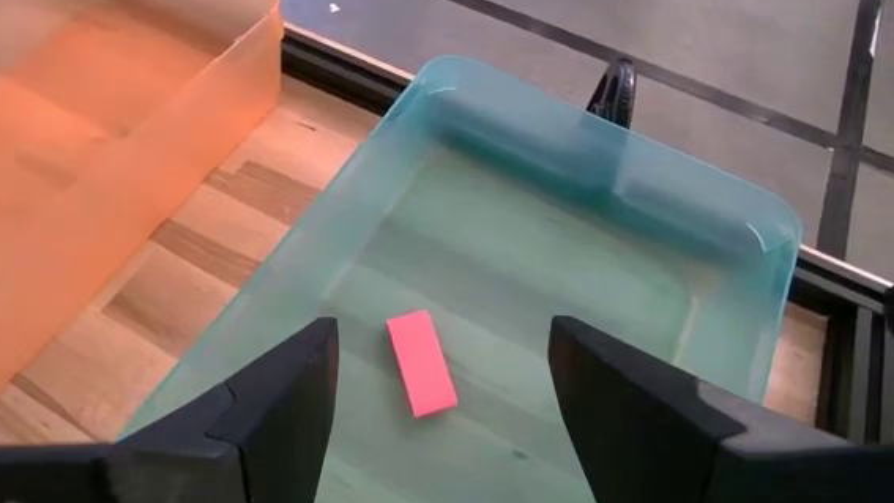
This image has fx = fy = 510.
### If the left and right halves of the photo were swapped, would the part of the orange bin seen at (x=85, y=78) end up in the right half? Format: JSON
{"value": "yes"}

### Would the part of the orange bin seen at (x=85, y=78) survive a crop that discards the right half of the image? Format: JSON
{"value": "yes"}

